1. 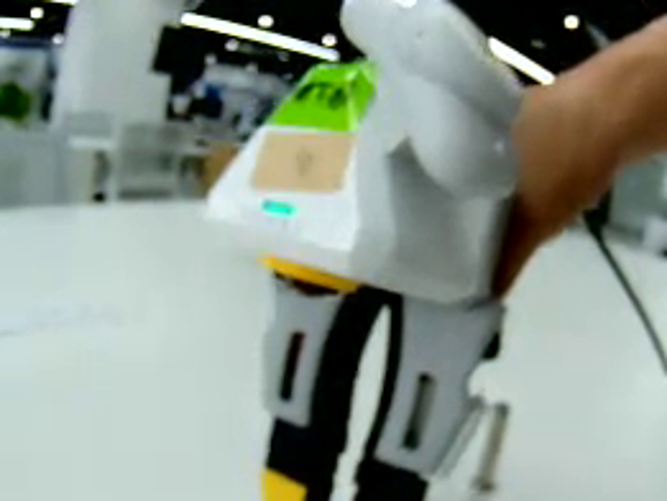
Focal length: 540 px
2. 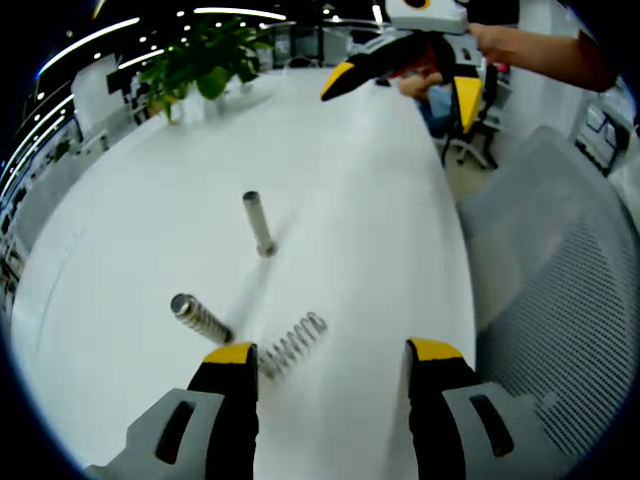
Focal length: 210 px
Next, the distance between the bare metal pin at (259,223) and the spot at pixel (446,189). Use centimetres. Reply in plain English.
Close to 22.4 cm.
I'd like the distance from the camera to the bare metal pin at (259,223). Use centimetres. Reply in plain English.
15.0 cm.
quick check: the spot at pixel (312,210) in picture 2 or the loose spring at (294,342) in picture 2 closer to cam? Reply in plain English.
The loose spring at (294,342) in picture 2, I think.
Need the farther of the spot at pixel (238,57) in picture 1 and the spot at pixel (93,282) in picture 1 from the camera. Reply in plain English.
That would be the spot at pixel (238,57) in picture 1.
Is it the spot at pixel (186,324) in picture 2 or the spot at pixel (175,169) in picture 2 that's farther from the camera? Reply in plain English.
My answer is the spot at pixel (175,169) in picture 2.
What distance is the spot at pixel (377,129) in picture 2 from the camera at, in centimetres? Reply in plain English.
Looks like 35.1 cm.
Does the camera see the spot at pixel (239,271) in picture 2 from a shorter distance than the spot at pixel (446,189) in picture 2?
yes
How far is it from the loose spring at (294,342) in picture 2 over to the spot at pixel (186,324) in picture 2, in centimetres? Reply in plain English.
Just about 6.9 cm.
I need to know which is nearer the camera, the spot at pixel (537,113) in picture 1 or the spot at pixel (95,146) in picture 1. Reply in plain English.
Closer: the spot at pixel (537,113) in picture 1
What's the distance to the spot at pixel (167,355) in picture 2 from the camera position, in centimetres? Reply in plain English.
It's 11.5 cm away.
